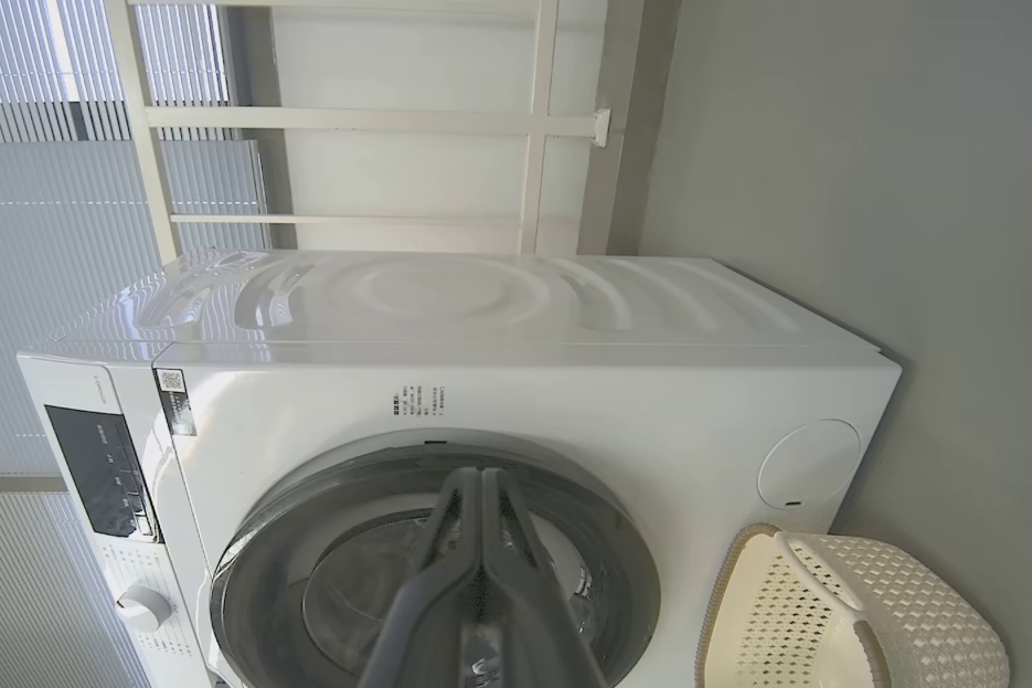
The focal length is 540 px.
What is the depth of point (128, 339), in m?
0.482
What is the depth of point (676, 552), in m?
0.565
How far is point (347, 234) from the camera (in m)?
1.204
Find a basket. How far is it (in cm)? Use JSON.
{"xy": [800, 647], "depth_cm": 59.9}
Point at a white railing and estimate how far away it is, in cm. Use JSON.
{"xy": [535, 125], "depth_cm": 110.3}
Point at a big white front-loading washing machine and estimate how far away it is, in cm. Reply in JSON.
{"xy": [270, 395], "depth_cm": 45.4}
